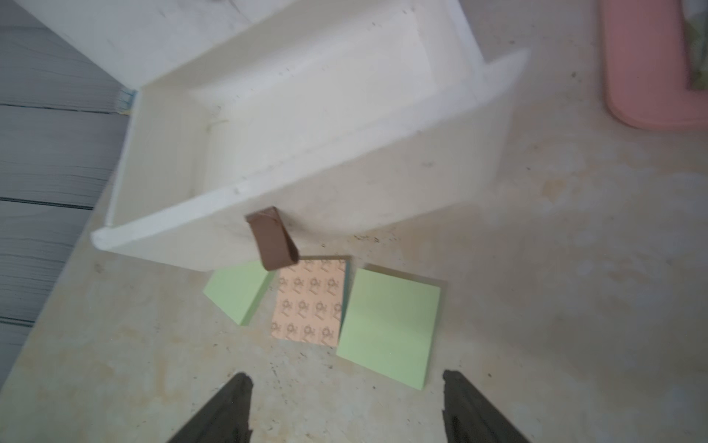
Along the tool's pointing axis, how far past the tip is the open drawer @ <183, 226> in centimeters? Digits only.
6.5
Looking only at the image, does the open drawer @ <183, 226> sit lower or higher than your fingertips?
higher
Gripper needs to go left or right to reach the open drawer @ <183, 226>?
left
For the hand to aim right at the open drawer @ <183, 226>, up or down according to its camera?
up
